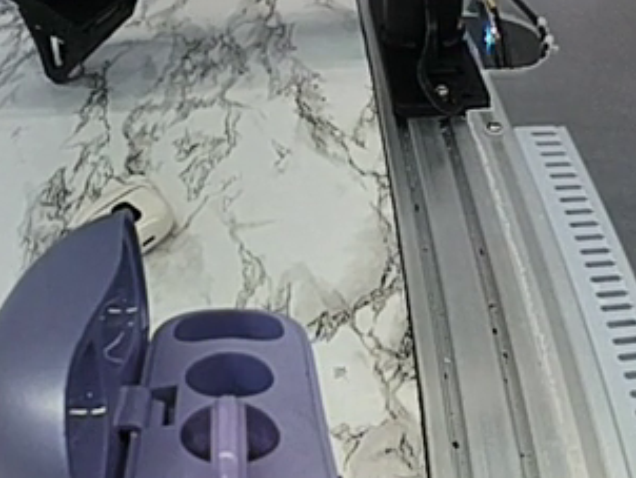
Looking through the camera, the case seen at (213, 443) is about 0.087 m away.
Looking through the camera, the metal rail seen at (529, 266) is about 0.374 m away.
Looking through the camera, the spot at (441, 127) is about 0.469 m away.
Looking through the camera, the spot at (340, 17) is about 0.582 m away.
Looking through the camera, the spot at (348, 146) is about 0.453 m away.
